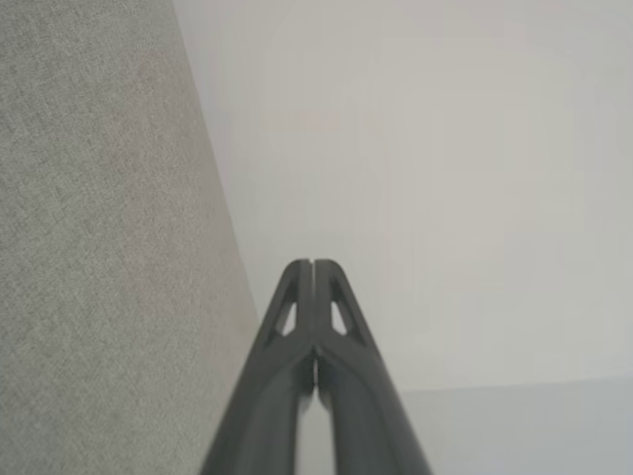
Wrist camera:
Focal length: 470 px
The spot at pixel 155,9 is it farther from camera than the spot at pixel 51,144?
yes

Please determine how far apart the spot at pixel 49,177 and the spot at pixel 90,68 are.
About 6.9 cm apart.

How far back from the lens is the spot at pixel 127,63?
Approximately 27.1 cm.

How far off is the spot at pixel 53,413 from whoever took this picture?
Estimated at 20.2 cm.

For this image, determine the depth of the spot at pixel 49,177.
20.1 cm.

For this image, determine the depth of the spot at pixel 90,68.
23.4 cm, roughly.

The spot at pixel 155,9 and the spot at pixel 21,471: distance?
They're about 28.7 cm apart.

